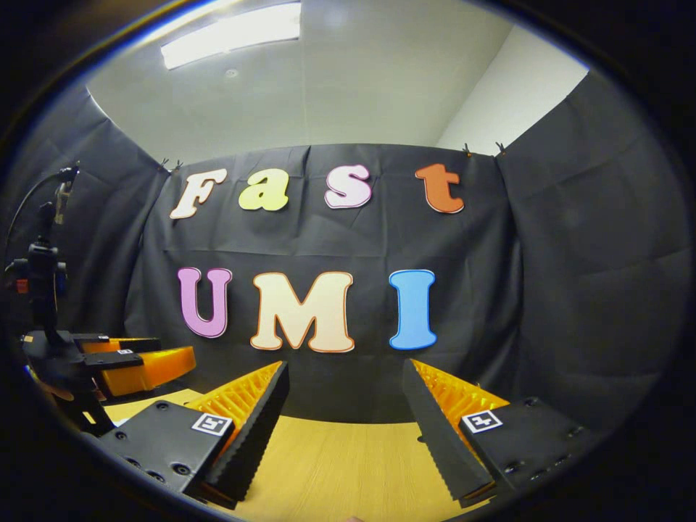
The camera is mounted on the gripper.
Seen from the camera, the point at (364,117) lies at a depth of 2.27 meters.
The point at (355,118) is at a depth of 2.30 meters.
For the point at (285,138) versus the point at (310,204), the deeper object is the point at (285,138).
